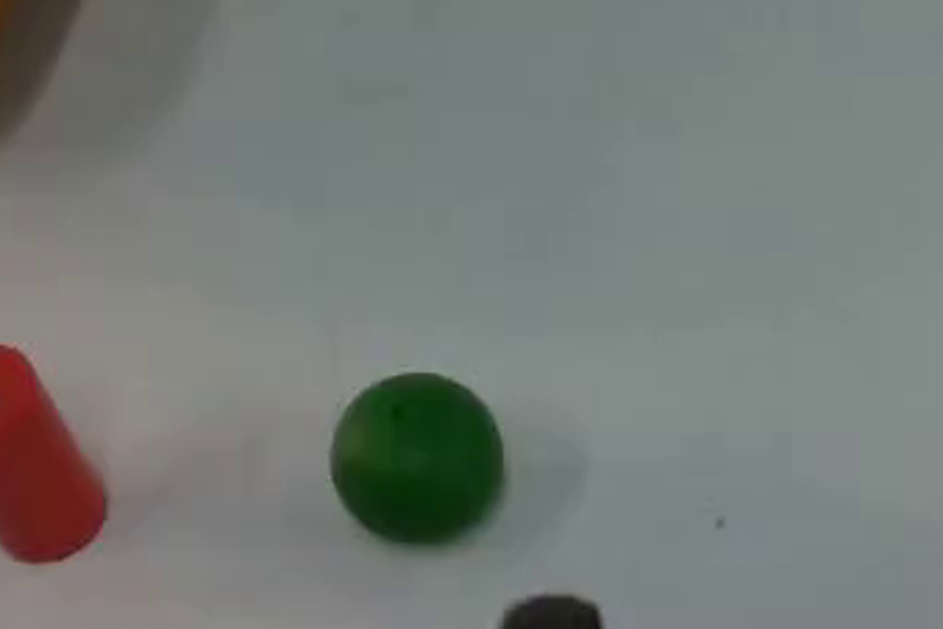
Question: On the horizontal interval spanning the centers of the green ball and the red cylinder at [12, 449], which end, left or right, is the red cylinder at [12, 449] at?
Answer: left

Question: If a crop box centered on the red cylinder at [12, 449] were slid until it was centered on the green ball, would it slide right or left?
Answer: right

